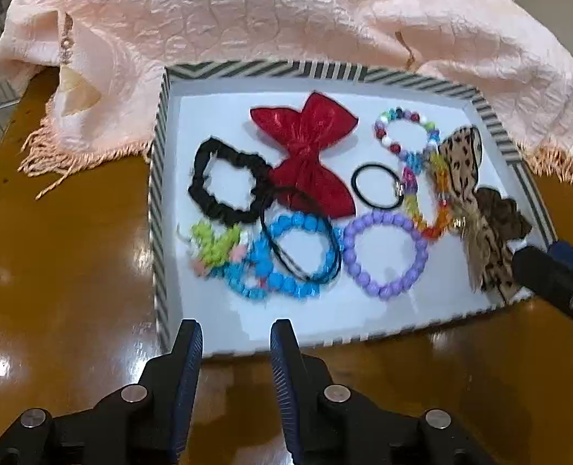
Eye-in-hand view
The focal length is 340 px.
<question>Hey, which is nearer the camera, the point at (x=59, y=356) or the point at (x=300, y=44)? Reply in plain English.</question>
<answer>Comparing the point at (x=59, y=356) with the point at (x=300, y=44), the nearer to the camera is the point at (x=59, y=356).</answer>
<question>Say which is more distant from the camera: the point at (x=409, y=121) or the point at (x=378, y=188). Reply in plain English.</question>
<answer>Comparing how far the point at (x=409, y=121) and the point at (x=378, y=188) are from the camera, the farther is the point at (x=409, y=121).</answer>
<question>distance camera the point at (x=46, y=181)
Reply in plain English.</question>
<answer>From the lens, the point at (x=46, y=181) is about 22.5 cm away.</answer>
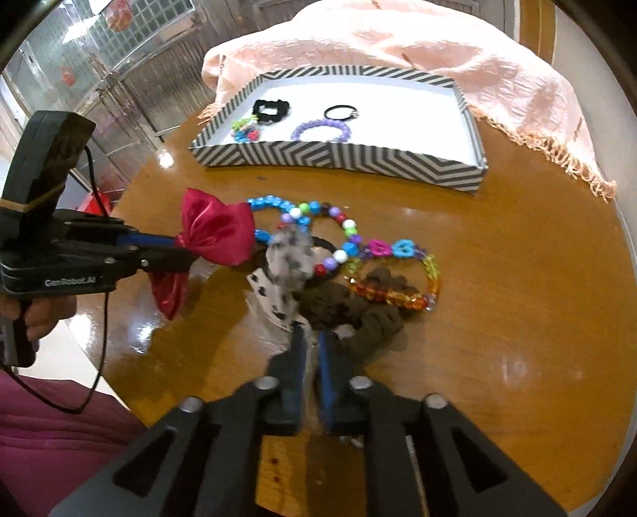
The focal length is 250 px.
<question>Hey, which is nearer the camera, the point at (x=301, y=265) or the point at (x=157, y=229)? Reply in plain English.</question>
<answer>Comparing the point at (x=301, y=265) with the point at (x=157, y=229), the nearer to the camera is the point at (x=301, y=265).</answer>
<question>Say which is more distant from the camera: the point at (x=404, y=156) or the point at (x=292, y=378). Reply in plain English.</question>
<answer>Comparing how far the point at (x=404, y=156) and the point at (x=292, y=378) are from the camera, the farther is the point at (x=404, y=156).</answer>
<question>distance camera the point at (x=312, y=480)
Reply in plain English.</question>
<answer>From the lens, the point at (x=312, y=480) is about 12.0 cm away.</answer>
